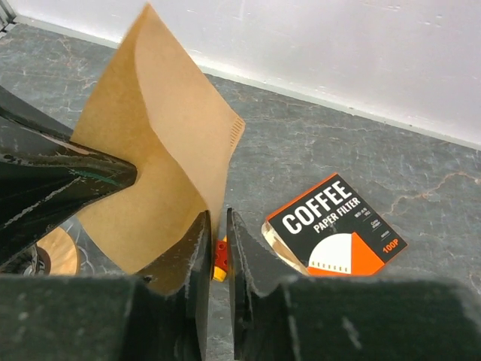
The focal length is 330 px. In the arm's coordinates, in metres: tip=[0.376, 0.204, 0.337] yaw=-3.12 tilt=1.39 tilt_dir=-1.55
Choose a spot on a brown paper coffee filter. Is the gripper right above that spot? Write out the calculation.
Brown paper coffee filter: at (158, 119)
Going straight down, the gripper lands at: (223, 311)
Offset right in the picture: about -0.023 m
Offset up in the picture: about 0.027 m
Picture right, in the arm's axes = (cos(yaw), sin(yaw)) = (cos(-3.12), sin(-3.12)) = (-1.000, -0.022)
Picture up, in the arm's axes = (-sin(yaw), cos(yaw)) = (0.022, -1.000)
Move = offset right * picture right + offset up * picture up = -0.023 * (-1.000, -0.022) + 0.027 * (0.022, -1.000) = (0.024, -0.026) m
Target = tip + move = (0.376, 0.204) + (0.024, -0.026) = (0.400, 0.178) m
Distance to move = sqrt(0.024^2 + (-0.026)^2) = 0.035 m
Lined up (within 0.02 m)? 0.035 >= 0.02, so no
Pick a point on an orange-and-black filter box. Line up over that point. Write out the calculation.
Orange-and-black filter box: at (326, 232)
Going straight down, the gripper lands at: (223, 311)
Offset right in the picture: about 0.135 m
Offset up in the picture: about 0.088 m
Picture right, in the arm's axes = (cos(yaw), sin(yaw)) = (cos(-3.12), sin(-3.12)) = (-1.000, -0.022)
Picture up, in the arm's axes = (-sin(yaw), cos(yaw)) = (0.022, -1.000)
Move = offset right * picture right + offset up * picture up = 0.135 * (-1.000, -0.022) + 0.088 * (0.022, -1.000) = (-0.133, -0.091) m
Target = tip + move = (0.376, 0.204) + (-0.133, -0.091) = (0.243, 0.113) m
Distance to move = sqrt((-0.133)^2 + (-0.091)^2) = 0.161 m
Lined up to begin with (within 0.02 m)? 0.161 >= 0.02, so no
